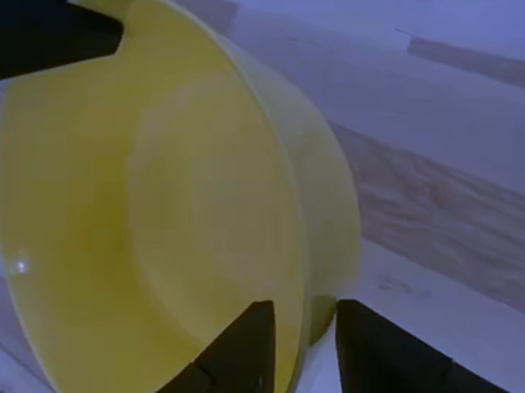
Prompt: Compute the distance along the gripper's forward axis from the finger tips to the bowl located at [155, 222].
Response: ~6.3 cm.

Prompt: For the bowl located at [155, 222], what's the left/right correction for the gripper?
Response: Left 4.8 cm.

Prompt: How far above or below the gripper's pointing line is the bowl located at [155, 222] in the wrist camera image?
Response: Up 0.4 cm.

